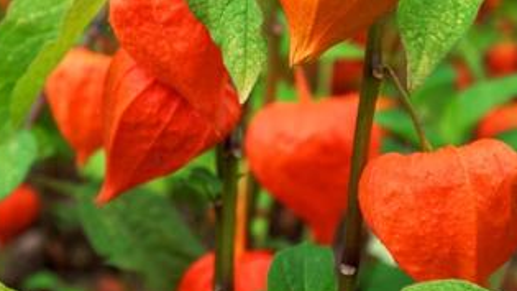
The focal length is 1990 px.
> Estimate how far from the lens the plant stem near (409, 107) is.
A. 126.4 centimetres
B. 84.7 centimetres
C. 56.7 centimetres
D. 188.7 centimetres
C.
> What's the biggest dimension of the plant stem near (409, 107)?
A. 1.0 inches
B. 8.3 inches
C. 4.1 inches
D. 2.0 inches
A.
